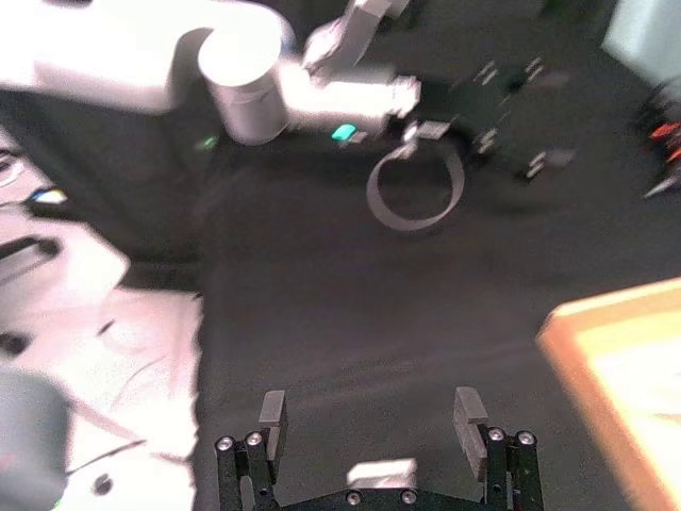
**Compute the depth of the point at (392,358) in camera coordinates.
a: 0.328 meters b: 0.588 meters**
a

**Compute the depth of the point at (99,144) in camera coordinates.
a: 0.606 meters b: 0.911 meters**
b

**Compute the depth of the point at (478,36) in camera coordinates.
a: 1.418 meters b: 0.986 meters c: 0.478 meters d: 0.686 meters**
d

**Compute the depth of the point at (51,264) in camera coordinates.
a: 1.364 meters b: 0.720 meters c: 0.380 meters**
a

**Compute the depth of the point at (55,353) in camera coordinates.
a: 2.805 meters b: 1.807 meters c: 1.164 meters d: 0.749 meters**
c

**Compute the depth of the point at (598,286) in camera coordinates.
a: 0.365 meters b: 0.171 meters**
a

**Estimate how far from the lens the point at (332,47) is.
a: 0.448 meters b: 0.680 meters c: 0.295 meters**
c

**Taking depth into account, what's the distance between the point at (51,264) and the point at (598,286)?
a: 1.542 meters b: 2.218 meters c: 1.072 meters**
a

